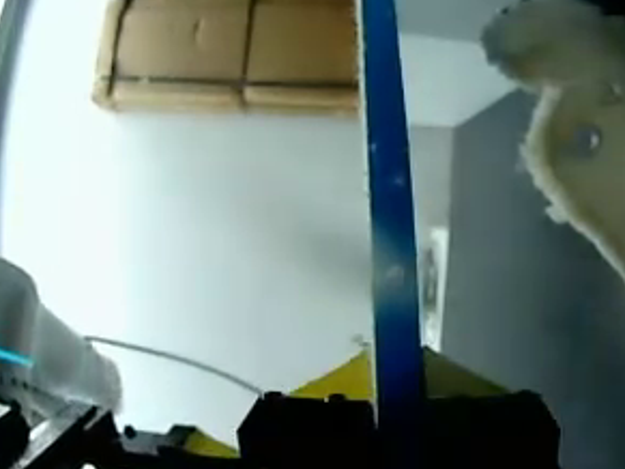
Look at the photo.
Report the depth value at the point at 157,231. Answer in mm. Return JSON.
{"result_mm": 1592}
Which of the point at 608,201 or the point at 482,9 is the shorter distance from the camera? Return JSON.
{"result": "point at 608,201"}
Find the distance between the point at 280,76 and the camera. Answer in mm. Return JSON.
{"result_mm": 1381}
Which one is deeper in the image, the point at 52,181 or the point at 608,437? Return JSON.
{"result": "point at 52,181"}
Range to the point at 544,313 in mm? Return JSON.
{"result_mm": 319}
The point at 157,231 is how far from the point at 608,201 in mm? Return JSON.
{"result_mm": 1617}
